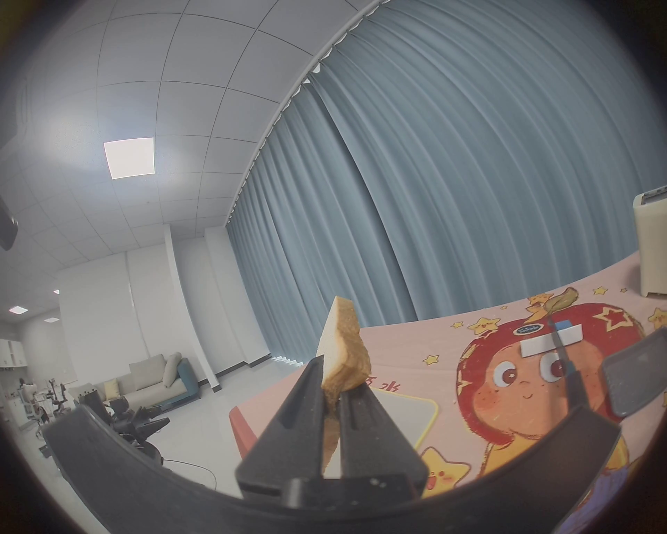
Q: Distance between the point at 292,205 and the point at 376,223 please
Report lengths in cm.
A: About 96.7 cm.
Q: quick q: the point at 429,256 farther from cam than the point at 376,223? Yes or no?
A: No.
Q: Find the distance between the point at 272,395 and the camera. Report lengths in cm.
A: About 42.8 cm.
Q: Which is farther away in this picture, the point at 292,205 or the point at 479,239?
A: The point at 292,205.
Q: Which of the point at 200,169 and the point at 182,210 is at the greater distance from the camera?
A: The point at 182,210.
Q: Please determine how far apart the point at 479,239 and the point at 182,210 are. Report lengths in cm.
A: About 365.7 cm.
